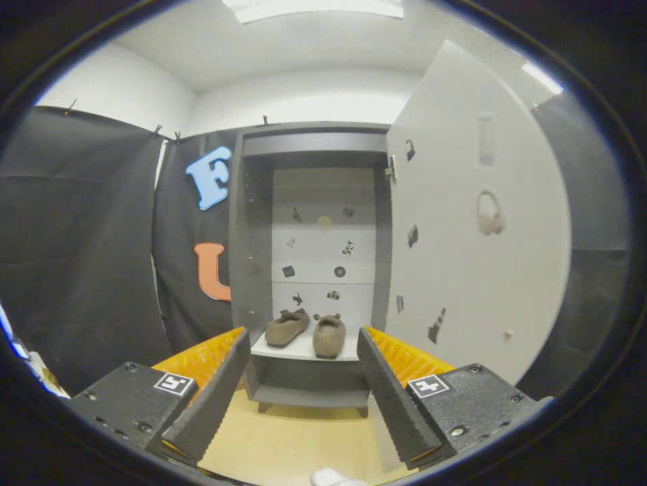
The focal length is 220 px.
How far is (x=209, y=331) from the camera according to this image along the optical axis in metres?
0.830

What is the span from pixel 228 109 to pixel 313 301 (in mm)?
1426

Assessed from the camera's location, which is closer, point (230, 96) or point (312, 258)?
point (312, 258)

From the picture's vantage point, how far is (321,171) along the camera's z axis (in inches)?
28.30

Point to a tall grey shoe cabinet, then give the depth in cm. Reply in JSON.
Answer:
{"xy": [253, 222], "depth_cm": 56.8}

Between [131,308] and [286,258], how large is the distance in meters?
0.793

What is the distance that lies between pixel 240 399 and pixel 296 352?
1.345 feet

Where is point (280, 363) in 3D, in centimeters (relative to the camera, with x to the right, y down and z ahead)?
(-14.6, 50.9, 67.1)

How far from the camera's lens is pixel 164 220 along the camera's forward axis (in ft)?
2.802

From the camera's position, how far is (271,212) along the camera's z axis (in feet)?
2.332

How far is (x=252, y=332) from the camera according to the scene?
51.8cm

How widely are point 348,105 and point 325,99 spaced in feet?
0.479

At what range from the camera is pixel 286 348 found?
0.497m

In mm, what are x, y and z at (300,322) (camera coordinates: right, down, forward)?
(-62, 259, 574)

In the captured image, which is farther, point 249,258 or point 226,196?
point 226,196

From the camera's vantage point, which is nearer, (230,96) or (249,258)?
(249,258)

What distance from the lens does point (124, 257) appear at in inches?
25.72

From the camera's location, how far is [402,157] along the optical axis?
0.365 metres
